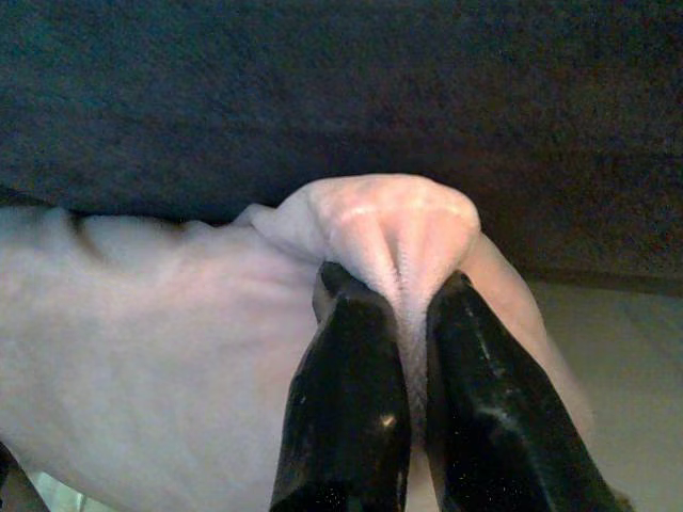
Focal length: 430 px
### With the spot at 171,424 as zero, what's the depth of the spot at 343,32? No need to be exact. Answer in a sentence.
That's about -6 cm.

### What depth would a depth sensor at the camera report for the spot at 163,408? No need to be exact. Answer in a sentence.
It's about 14 cm away.

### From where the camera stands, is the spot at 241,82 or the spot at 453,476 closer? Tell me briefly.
Going with the spot at 453,476.

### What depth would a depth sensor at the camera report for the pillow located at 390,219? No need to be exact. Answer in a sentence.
It's roughly 9 cm from the lens.

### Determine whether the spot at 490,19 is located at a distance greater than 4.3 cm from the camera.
Yes.

